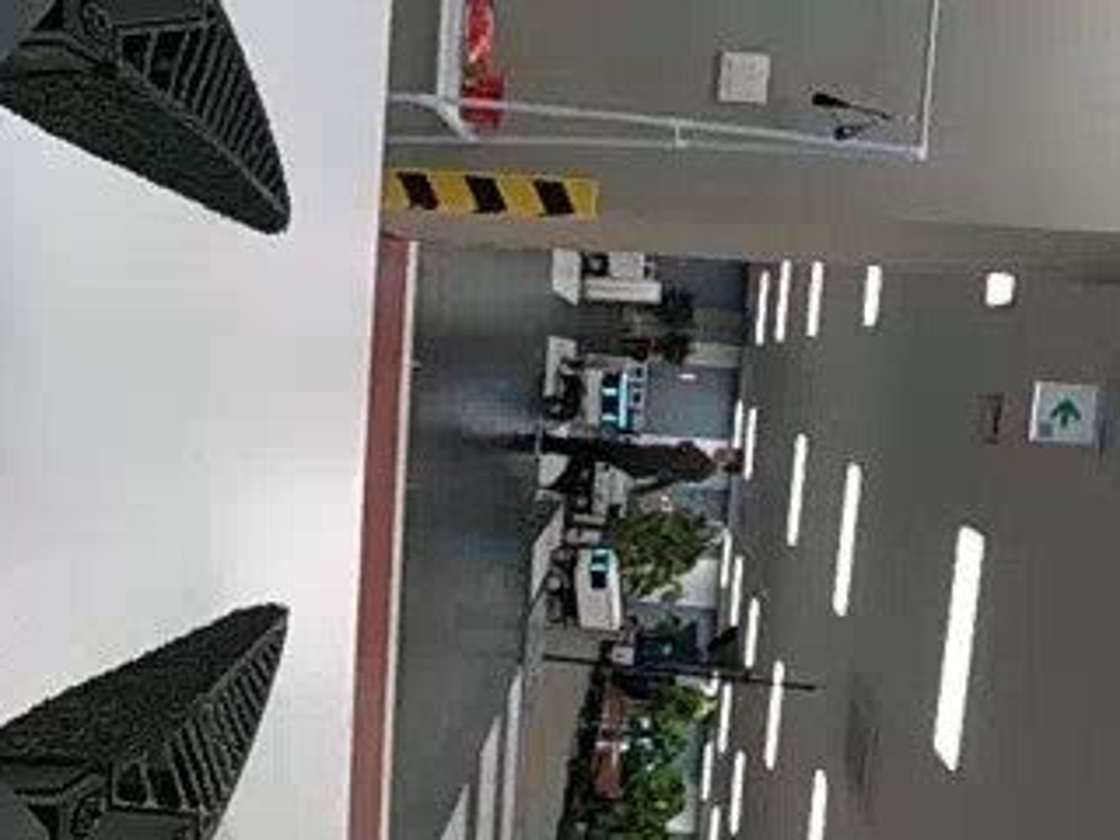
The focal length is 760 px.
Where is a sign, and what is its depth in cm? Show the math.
Position in the image: (1065, 400)
Edges: (1034, 414), (1097, 414)
Size in pixels = 1097 - 1034 = 63 px
Physical size ≈ 22.4 cm
Distance = focal length × physical size / size in pixels = 760 × 22.4 / 63 = 270.2 cm
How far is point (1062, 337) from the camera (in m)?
3.208
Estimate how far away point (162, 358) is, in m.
0.316
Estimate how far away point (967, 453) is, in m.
4.109
